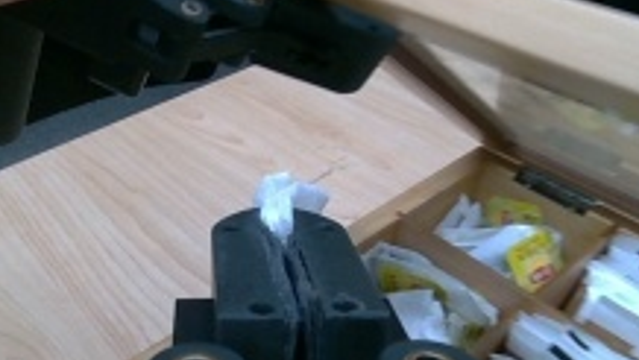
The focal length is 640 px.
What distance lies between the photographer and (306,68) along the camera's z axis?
17.7 centimetres

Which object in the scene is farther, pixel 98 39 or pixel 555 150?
pixel 555 150

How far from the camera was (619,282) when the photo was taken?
30.3 cm

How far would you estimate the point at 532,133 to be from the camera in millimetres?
308

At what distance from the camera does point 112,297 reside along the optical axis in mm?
351

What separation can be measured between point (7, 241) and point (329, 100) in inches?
10.93

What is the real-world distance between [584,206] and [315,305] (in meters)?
0.27

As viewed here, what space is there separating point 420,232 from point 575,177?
3.24 inches

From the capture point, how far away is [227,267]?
0.09 m

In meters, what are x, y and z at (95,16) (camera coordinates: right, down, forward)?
(-0.057, -0.042, 0.158)

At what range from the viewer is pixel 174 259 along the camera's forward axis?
0.38m

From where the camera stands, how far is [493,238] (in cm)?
32.2

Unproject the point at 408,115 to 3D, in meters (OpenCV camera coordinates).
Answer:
(0.068, -0.050, 0.526)

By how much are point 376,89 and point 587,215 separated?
10.45 inches

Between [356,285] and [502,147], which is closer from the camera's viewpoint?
[356,285]

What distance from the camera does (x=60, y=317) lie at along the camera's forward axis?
33.6 centimetres

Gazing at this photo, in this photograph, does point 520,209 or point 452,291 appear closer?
point 452,291

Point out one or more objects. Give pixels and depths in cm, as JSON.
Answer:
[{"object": "white tea bag", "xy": [288, 200], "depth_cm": 11.6}]
